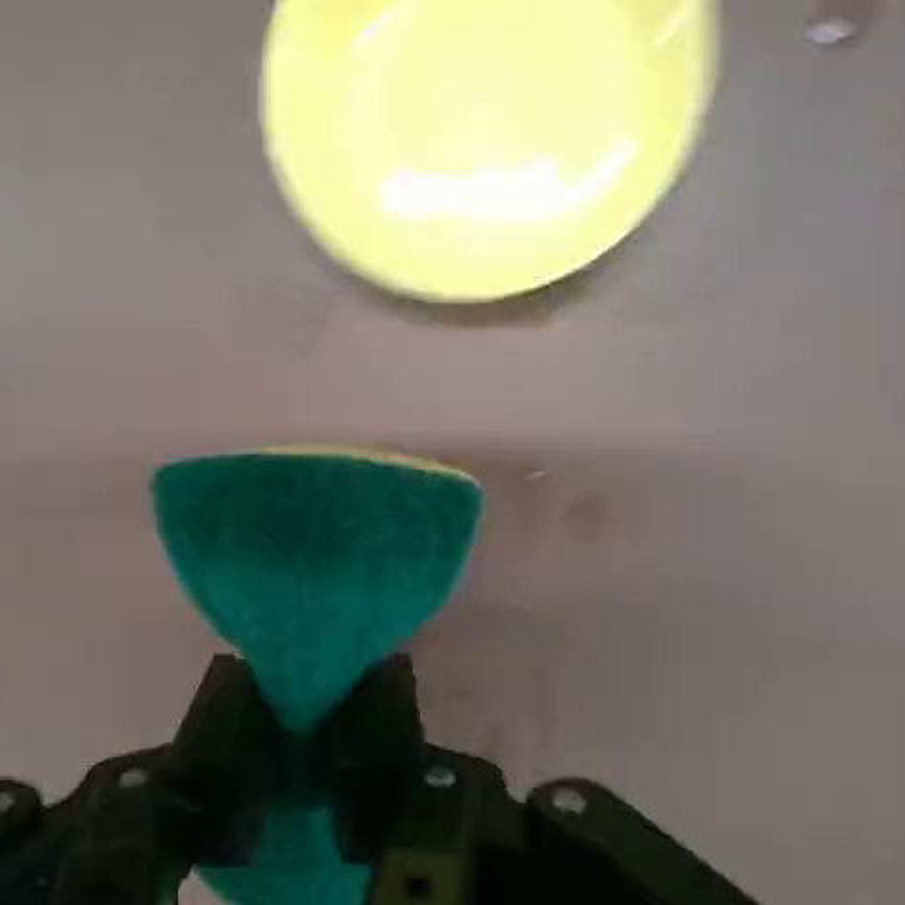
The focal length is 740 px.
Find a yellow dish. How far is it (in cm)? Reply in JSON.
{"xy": [468, 146], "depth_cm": 23.5}
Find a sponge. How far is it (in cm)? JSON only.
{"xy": [317, 553], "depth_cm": 13.0}
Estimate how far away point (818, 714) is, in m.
0.251
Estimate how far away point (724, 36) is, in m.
0.224
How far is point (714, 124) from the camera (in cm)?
22.8
